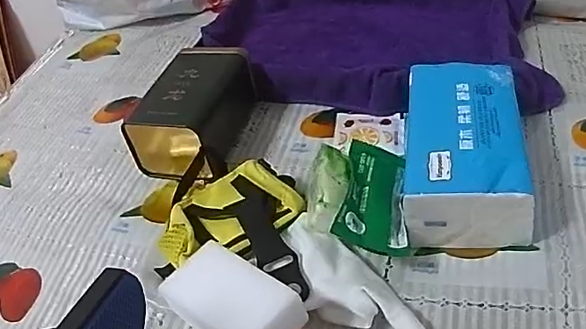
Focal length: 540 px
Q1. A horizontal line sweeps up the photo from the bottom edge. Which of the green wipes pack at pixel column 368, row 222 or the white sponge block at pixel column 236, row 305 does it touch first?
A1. the white sponge block

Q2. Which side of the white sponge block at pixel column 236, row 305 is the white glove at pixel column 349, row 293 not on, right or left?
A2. left

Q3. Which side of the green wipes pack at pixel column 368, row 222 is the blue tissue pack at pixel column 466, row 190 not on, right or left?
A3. left

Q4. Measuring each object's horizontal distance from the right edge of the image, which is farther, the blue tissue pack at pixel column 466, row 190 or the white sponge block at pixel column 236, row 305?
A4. the white sponge block

